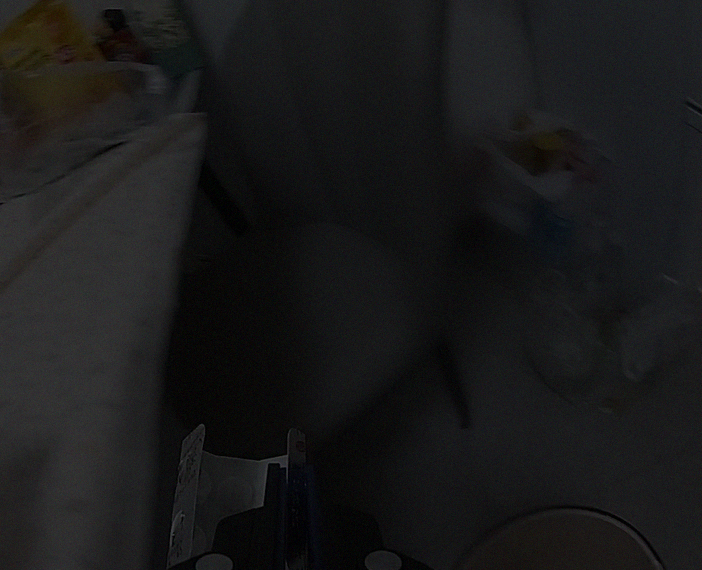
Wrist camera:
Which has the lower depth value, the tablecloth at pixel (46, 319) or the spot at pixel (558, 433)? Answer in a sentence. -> Between the spot at pixel (558, 433) and the tablecloth at pixel (46, 319), the nearer to the camera turns out to be the tablecloth at pixel (46, 319).
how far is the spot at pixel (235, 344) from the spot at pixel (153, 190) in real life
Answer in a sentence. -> The distance separating the spot at pixel (153, 190) and the spot at pixel (235, 344) is roughly 317 millimeters.
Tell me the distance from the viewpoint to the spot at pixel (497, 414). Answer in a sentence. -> In this image, the depth of the spot at pixel (497, 414) is roughly 936 millimeters.
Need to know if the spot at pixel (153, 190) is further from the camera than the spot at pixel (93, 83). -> nope
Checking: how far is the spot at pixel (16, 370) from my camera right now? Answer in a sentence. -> The z-distance from the camera to the spot at pixel (16, 370) is 260 millimeters.
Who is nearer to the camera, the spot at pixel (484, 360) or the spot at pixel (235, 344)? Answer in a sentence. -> Of the spot at pixel (484, 360) and the spot at pixel (235, 344), the one in front from the camera's view is the spot at pixel (235, 344).
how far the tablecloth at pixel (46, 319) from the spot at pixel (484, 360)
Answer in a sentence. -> A straight line from the tablecloth at pixel (46, 319) to the spot at pixel (484, 360) would be 931 millimeters long.
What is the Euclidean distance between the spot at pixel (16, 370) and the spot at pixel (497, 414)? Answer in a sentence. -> Measured point to point, the spot at pixel (16, 370) and the spot at pixel (497, 414) are 895 millimeters apart.
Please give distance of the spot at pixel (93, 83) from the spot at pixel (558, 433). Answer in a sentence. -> Going straight from the spot at pixel (93, 83) to the spot at pixel (558, 433) covers 1001 millimeters.
